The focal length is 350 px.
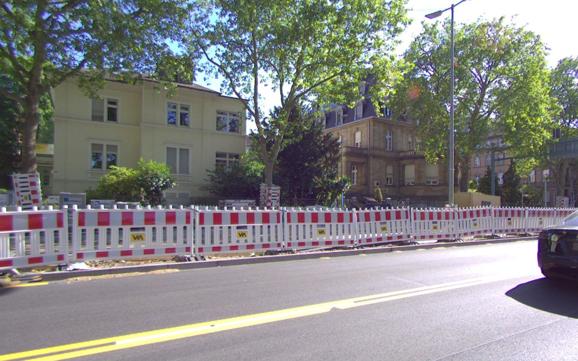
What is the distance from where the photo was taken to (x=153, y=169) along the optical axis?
2332cm

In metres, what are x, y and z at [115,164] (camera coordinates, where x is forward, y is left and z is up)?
(27.27, 13.45, 1.21)

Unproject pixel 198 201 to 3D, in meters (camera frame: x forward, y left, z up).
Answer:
(25.19, 6.50, -1.43)

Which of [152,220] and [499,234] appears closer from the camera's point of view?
[152,220]

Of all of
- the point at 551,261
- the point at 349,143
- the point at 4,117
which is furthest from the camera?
the point at 4,117

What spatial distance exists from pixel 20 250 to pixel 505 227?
56.7 feet

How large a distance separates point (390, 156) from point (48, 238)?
3587 cm

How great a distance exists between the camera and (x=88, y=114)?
86.8 feet

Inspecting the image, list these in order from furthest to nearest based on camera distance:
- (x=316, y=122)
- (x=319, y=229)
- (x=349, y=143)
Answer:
(x=349, y=143)
(x=316, y=122)
(x=319, y=229)

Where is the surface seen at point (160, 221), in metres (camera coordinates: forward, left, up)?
(7.02, 2.58, -0.79)

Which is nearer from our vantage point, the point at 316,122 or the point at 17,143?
the point at 316,122

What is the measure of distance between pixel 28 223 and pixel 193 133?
2369 cm

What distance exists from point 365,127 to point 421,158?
24.1ft

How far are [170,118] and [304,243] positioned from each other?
29540 mm

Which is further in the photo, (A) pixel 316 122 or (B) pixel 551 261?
(A) pixel 316 122

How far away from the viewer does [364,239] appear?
984cm

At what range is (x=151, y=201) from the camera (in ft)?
78.0

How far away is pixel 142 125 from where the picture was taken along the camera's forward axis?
2685cm

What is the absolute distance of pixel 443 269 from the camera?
24.3 ft

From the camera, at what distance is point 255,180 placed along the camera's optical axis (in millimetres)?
26786

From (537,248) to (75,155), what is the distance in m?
28.3

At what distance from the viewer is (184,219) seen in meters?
7.30

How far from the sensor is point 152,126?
2731 cm
